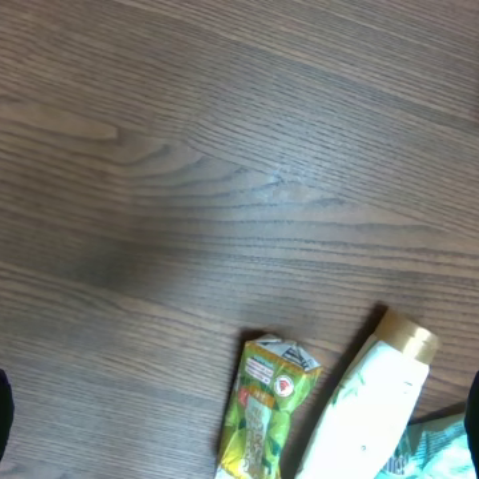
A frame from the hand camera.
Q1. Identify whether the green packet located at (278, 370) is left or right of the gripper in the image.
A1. right

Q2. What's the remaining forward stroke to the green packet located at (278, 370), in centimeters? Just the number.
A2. 16.7

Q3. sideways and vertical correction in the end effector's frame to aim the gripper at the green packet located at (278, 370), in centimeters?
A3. 3.4 to the right, 14.8 down

